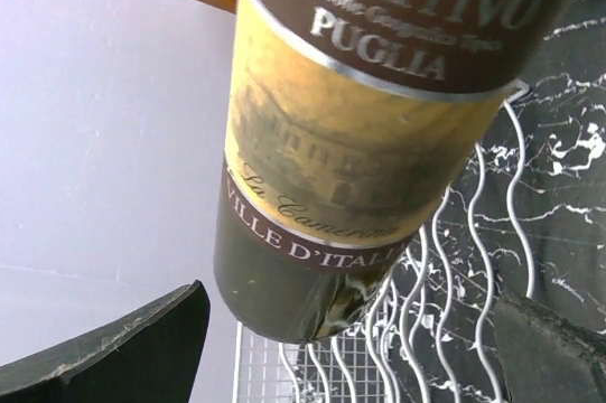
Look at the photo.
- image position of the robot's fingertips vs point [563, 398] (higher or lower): Higher
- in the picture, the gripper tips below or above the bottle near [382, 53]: Below
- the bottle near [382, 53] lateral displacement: Right 0.3 in
